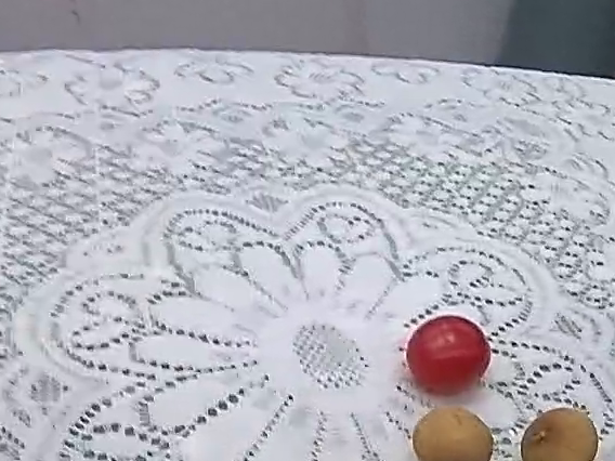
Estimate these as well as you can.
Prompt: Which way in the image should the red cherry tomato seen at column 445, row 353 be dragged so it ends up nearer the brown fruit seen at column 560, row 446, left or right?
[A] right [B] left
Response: A

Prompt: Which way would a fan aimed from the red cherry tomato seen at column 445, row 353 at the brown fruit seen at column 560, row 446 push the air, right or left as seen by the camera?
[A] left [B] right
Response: B

